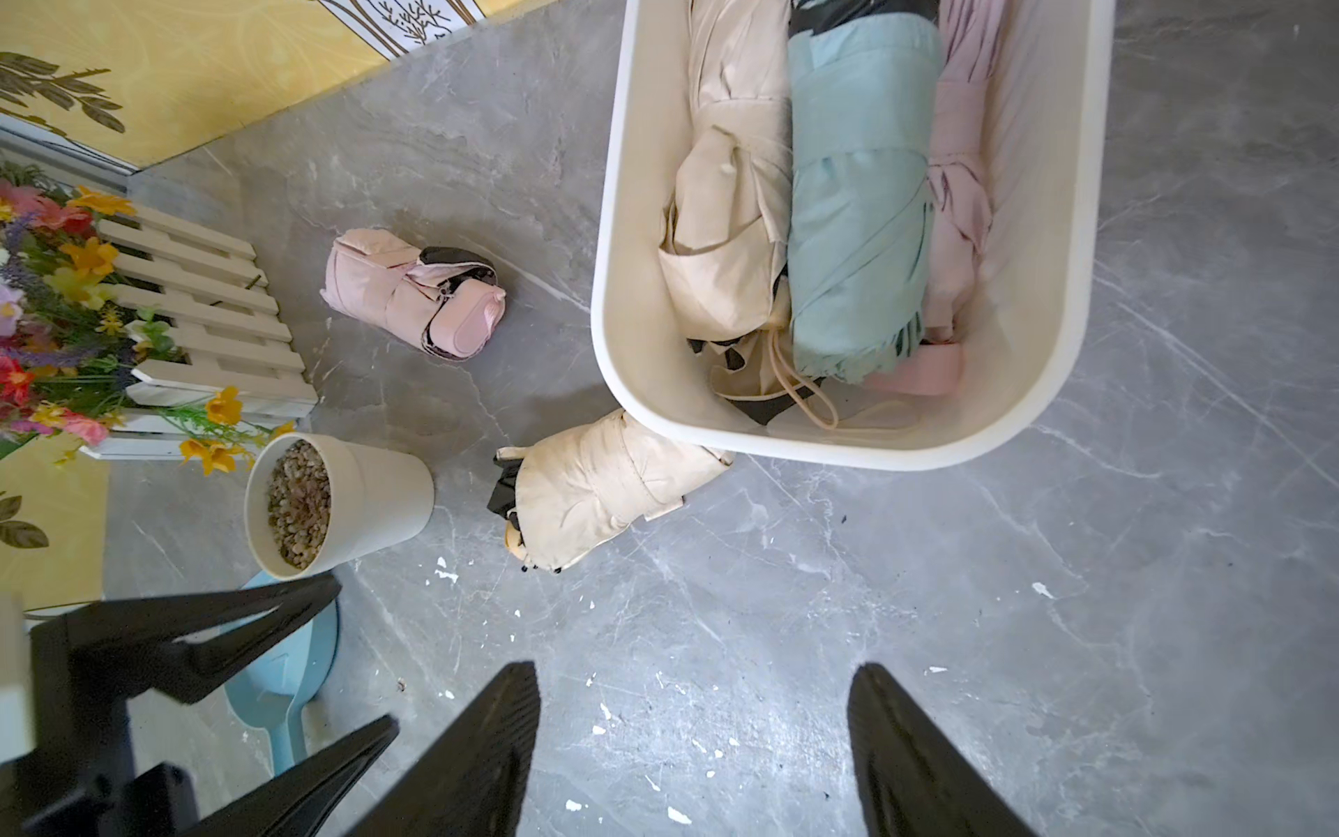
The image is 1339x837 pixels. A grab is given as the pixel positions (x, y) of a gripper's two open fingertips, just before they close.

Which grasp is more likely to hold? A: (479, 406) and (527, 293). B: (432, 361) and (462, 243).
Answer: B

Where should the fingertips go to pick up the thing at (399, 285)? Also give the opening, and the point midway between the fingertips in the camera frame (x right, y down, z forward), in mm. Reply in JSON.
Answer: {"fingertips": [[409, 352], [444, 242]], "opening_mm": 88, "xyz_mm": [-209, -93, 380]}

